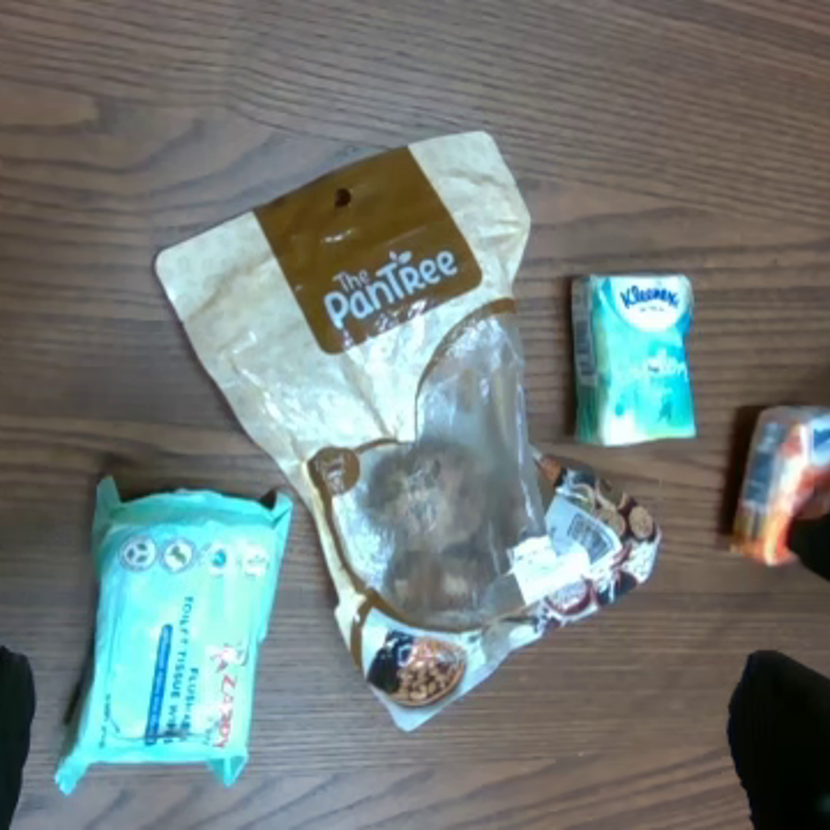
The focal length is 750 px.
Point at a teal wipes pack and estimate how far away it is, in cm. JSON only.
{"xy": [190, 545], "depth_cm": 29.4}
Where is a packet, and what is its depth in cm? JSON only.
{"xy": [630, 310], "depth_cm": 32.3}
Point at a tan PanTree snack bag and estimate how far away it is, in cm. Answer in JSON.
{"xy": [342, 300], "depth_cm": 28.5}
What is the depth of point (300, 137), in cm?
30.3
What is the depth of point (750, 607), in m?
0.407
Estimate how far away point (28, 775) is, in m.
0.311
